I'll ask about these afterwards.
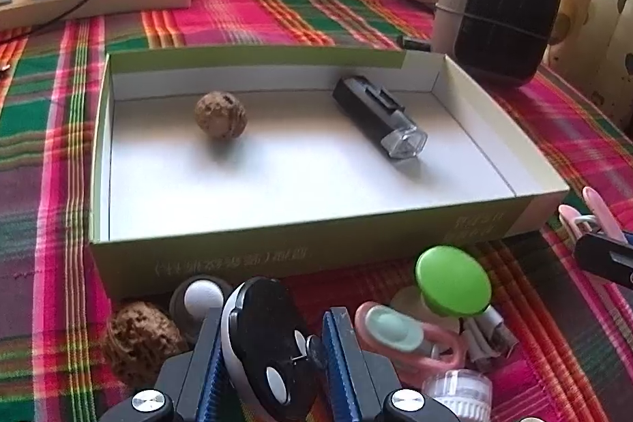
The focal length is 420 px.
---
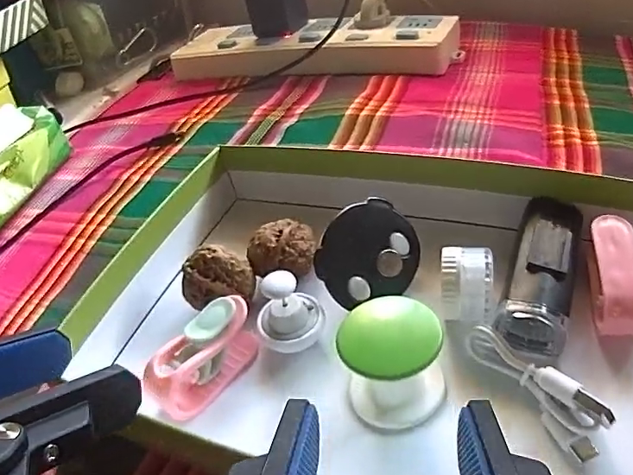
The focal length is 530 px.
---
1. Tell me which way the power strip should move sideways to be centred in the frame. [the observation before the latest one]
right
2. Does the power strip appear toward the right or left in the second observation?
right
